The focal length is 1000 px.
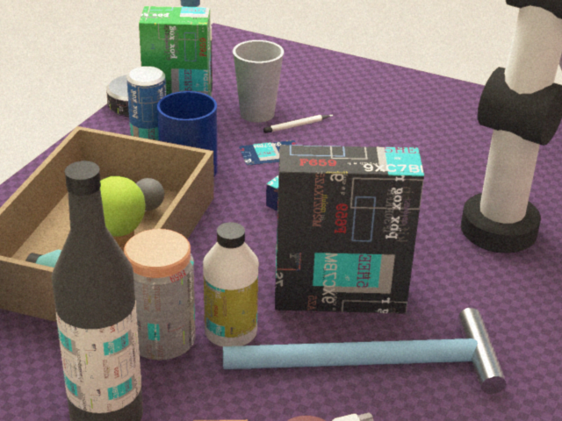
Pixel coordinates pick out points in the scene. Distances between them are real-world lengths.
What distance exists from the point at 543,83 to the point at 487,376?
351 mm

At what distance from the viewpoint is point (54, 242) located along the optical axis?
127.4cm

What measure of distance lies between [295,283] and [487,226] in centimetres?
27.8

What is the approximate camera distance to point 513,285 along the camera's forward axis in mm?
1236

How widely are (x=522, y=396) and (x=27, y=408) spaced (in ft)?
1.723

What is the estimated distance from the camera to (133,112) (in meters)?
1.390

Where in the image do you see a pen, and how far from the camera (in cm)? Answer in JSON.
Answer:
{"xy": [295, 124], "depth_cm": 153.1}

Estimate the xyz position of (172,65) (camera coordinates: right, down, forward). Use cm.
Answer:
(-15.5, -20.7, 142.8)

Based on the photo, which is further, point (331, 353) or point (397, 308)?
point (397, 308)

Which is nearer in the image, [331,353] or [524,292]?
[331,353]

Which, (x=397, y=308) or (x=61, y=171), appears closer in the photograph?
(x=397, y=308)

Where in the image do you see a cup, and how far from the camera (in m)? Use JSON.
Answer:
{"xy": [257, 78], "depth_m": 1.492}

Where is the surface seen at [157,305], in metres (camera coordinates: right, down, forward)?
(-0.130, 0.101, 1.055)

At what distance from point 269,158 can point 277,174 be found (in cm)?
4.4

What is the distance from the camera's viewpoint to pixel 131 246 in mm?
1059

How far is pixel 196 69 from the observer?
1431 mm

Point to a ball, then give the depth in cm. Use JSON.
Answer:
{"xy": [151, 193], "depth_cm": 129.7}

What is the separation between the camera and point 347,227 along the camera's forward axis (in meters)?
1.114

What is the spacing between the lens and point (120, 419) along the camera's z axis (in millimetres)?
1001

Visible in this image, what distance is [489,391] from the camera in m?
1.080
